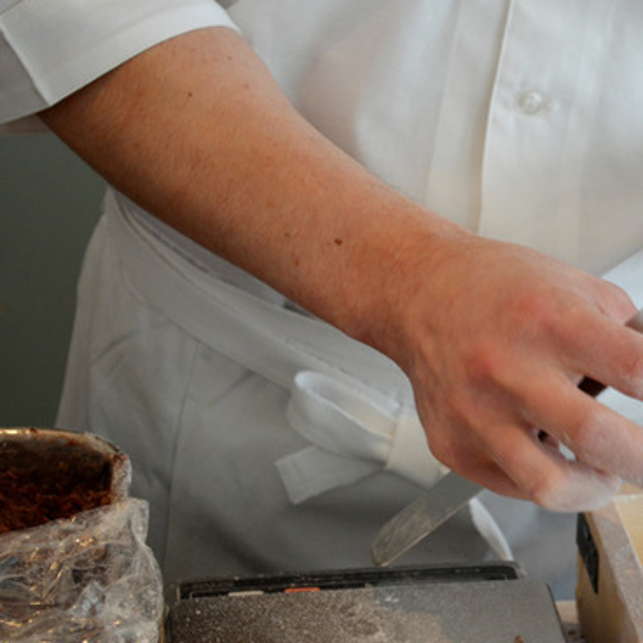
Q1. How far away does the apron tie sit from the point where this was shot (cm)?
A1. 90.6

